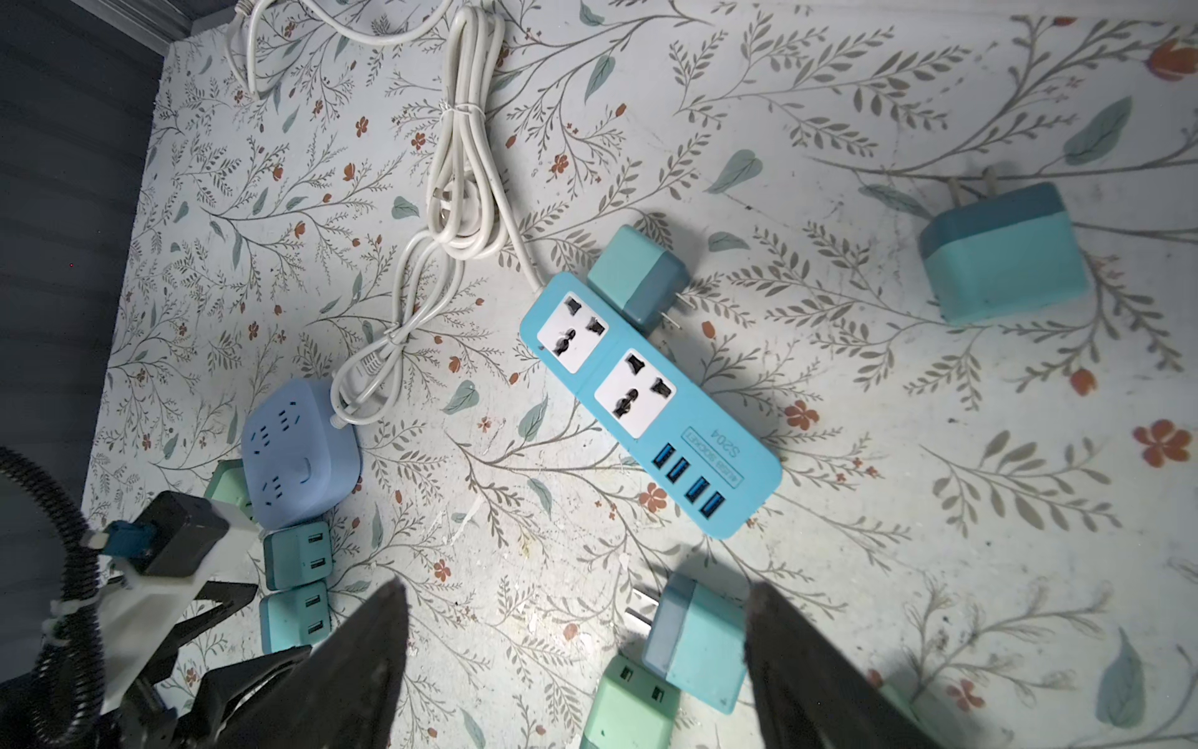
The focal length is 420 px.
**Question:** Coming at the teal plug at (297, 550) from the side opposite the blue power strip: is that the left or right in the camera image?
**Answer:** left

**Question:** If the teal plug stays put and the blue power strip is nudged sideways toward it, is the blue power strip nudged right or left?
**Answer:** left

**Question:** If the blue power strip and the teal plug swapped places, would the blue power strip look smaller to the camera afterward?
**Answer:** yes

